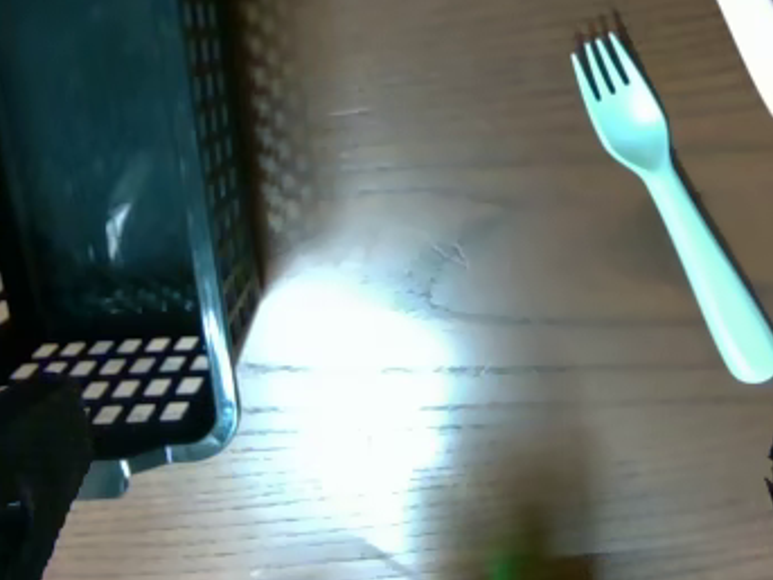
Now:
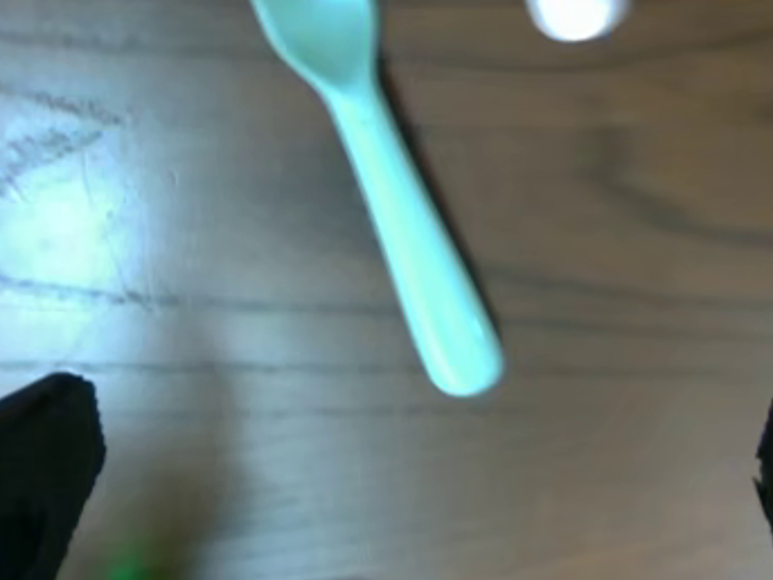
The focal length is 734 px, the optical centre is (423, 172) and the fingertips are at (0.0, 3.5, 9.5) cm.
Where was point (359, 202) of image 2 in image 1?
[670, 246]
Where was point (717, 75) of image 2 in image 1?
out of view
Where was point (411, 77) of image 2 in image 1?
[692, 161]
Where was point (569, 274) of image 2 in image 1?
out of view
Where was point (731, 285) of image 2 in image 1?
out of view
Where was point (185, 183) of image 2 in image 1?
[557, 243]
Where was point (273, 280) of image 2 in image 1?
[613, 304]
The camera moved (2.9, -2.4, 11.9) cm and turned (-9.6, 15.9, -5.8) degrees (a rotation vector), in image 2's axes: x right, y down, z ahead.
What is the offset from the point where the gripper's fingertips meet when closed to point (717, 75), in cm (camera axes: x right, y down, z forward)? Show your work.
In image 1: out of view, so can't triangulate
Depth ≈ 19.8 cm
Right of the camera = (x - centre x) * depth / focal length = (717 - 423) * 19.8 / 734 = 7.9 cm
Down from the camera = (y - centre y) * depth / focal length = (75 - 172) * 19.8 / 734 = -2.6 cm
Offset = (right, down, depth) - fingertips = (7.9, -2.6, 19.8) - (0.0, 3.5, 9.5) = (7.9, -6.1, 10.3) cm
Would the fingertips close on that exact spot? no
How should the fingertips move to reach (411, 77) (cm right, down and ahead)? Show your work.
In image 1: (692, 161)
Lens distortion: small
Corrected for the turn = (692, 161) rotated by (9.6, -15.9, 5.8) degrees = (485, 56)
Shift in x = 485 - 411 = 74 px
Pixels from centre = 485 - 423 = 62 px
Depth = (focal length * move right - pixels from centre * move ahead) / shift = (734 * 2.9 - 62 * 11.9) / 74 = (2128.6 - 737.8) / 74 = 1390.8 / 74 = 18.8 cm
Right of the camera = (x - centre x) * depth / focal length = (411 - 423) * 18.8 / 734 = -0.3 cm
Down from the camera = (y - centre y) * depth / focal length = (77 - 172) * 18.8 / 734 = -2.4 cm
Offset = (right, down, depth) - fingertips = (-0.3, -2.4, 18.8) - (0.0, 3.5, 9.5) = (-0.3, -5.9, 9.3) cm
Would the fingertips close on that exact spot? no
